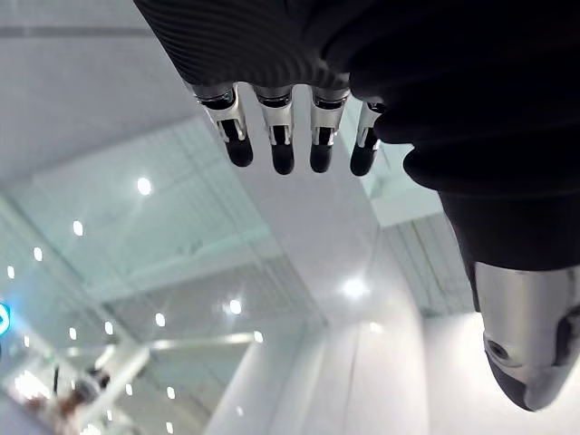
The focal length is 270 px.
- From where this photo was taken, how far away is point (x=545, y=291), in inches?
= 2.9
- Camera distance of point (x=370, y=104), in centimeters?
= 12.0
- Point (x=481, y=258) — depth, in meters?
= 0.070
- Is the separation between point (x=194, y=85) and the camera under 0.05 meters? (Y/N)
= N
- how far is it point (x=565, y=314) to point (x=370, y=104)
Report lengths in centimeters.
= 10.0
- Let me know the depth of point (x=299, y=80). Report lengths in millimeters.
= 73
